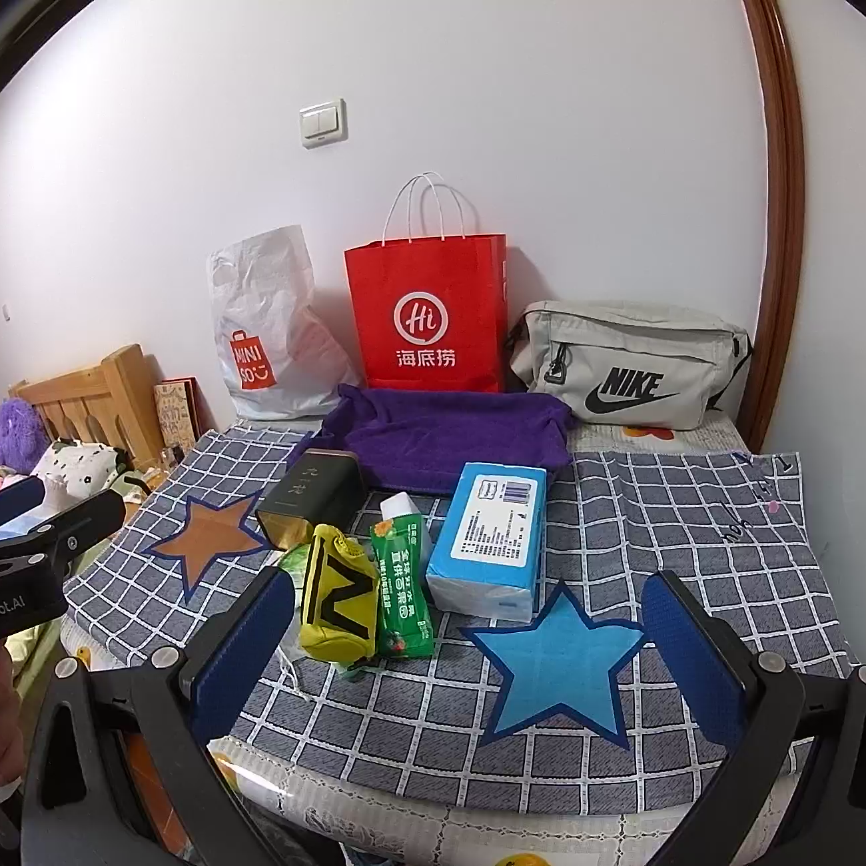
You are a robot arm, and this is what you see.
(1) If a slot were cut just big enough for the white Miniso bag at (284, 365) to pass through lying flat, could the blue tissue pack also pass through it?
Solution: yes
(2) When grasped by the same hand, would the blue tissue pack stick out less far from the fingers than the white Miniso bag at (284, 365)?
Solution: yes
